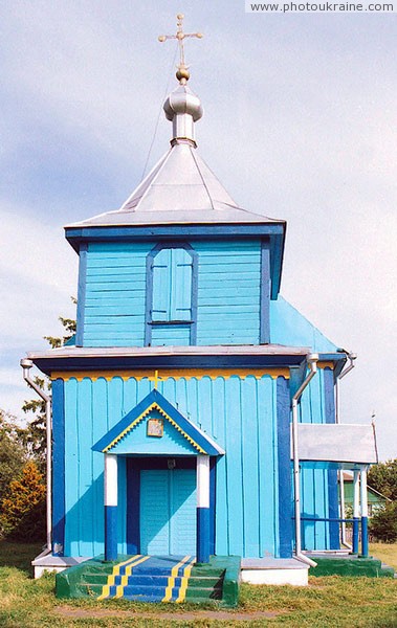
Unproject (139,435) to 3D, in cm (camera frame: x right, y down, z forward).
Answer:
(-88, 184, 1068)

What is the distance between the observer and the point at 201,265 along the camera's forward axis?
42.0 feet

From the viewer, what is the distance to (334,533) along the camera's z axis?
13914 millimetres

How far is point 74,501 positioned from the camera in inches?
459

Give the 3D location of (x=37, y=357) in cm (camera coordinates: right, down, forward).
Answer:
(-270, 73, 1188)

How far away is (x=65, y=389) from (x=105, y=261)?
2.52 meters

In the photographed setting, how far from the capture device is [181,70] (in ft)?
52.8

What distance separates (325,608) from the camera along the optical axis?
9367 mm

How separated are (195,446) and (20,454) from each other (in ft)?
71.7

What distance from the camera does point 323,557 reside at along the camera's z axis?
1236 centimetres

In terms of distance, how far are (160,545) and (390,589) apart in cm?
366

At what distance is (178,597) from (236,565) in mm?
1045

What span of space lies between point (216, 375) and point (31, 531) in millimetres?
10600

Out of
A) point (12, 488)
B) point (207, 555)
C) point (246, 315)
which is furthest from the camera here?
point (12, 488)

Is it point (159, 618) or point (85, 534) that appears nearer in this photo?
point (159, 618)

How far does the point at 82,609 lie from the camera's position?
9.16 m

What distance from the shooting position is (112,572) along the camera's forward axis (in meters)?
9.94

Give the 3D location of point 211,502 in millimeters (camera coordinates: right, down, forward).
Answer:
(202, 3040, 11414)

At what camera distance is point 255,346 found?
11.9 meters

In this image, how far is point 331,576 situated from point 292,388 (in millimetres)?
3411

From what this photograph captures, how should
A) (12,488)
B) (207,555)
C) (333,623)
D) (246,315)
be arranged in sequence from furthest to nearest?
(12,488) > (246,315) > (207,555) > (333,623)

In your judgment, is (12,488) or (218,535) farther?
(12,488)

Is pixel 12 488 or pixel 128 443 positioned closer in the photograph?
pixel 128 443
